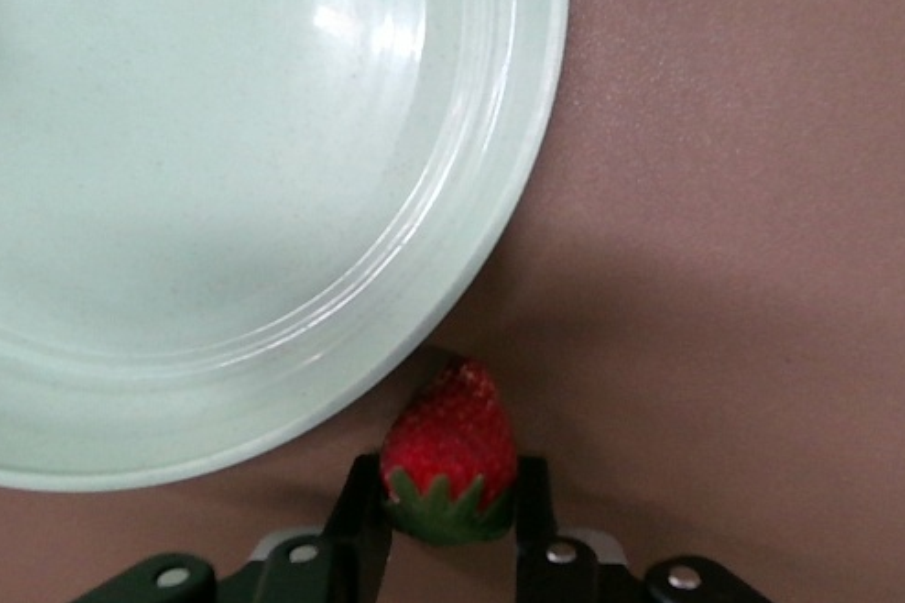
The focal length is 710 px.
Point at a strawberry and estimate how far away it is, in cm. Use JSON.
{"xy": [446, 453], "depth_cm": 13.6}
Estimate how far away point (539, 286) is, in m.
0.156
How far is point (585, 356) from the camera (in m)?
0.156
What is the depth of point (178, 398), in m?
0.149
